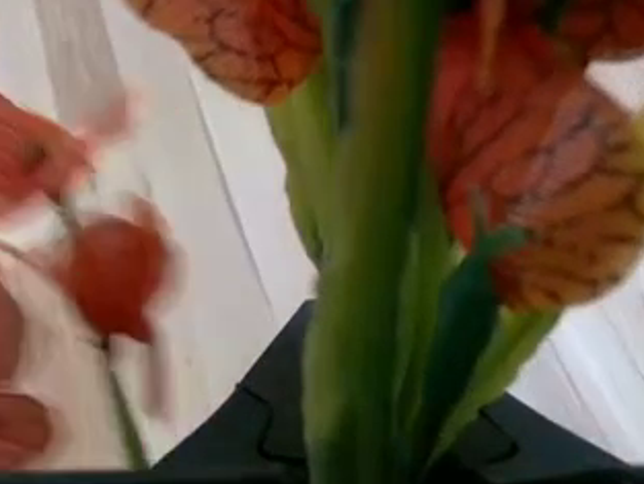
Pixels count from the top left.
Input: i need the depth for the flowers at (x=519, y=171)
1. 2.7 centimeters
2. 11.9 centimeters
3. 5.6 centimeters
Output: 3
Input: Give me the depth of pixel (x=245, y=361).
1. 16.9 centimeters
2. 33.8 centimeters
Output: 2
Input: How far does the camera sit from pixel (x=258, y=256)?
1. 78.4 centimeters
2. 36.2 centimeters
Output: 2
Input: does pixel (x=338, y=468) sit closer to the lens than pixel (x=103, y=458) does
1. No
2. Yes
Output: 2
Input: Estimate the camera's range to pixel (x=597, y=322).
1. 33.0 centimeters
2. 15.4 centimeters
Output: 1
